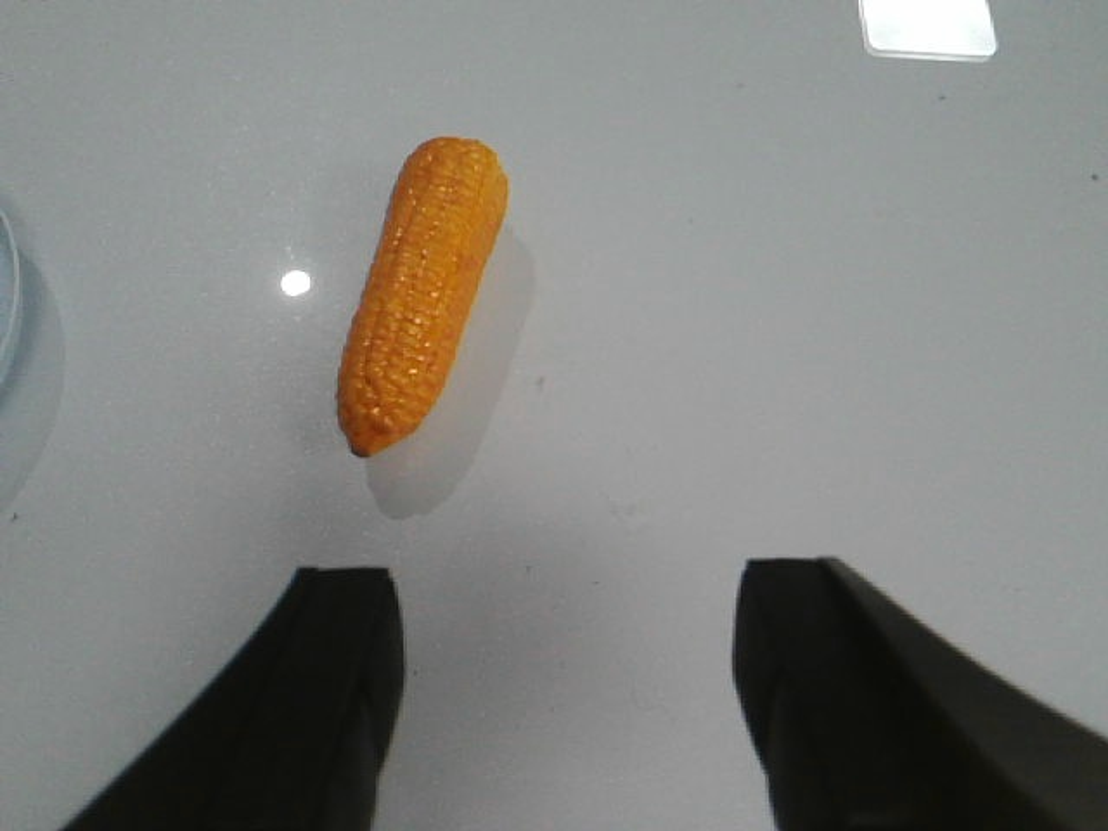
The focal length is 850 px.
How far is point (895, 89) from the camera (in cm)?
41.5
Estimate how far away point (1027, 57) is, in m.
0.43
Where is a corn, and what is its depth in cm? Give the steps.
Position in the image: (447, 206)
Opposite edges: (364, 454), (469, 141)
Apparent size = sqrt((469 - 364)^2 + (454 - 141)^2) = 330 px
Physical size ≈ 12.9 cm
Distance from the camera = focal length * physical size / apparent size = 850 * 12.9 / 330 = 33.2 cm
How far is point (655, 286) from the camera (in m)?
0.36
